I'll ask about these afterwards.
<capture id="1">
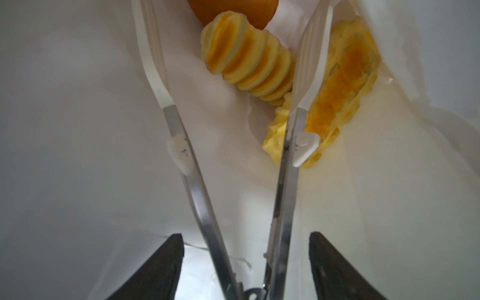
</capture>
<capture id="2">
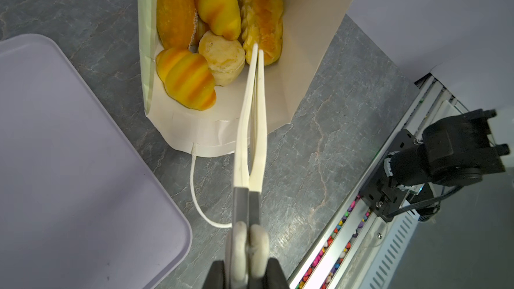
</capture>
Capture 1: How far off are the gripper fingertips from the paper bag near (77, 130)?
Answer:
149 mm.
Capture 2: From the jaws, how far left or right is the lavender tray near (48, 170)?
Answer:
Left 246 mm.
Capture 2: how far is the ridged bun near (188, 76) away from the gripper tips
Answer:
233 mm.
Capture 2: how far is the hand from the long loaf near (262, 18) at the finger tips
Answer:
326 mm.
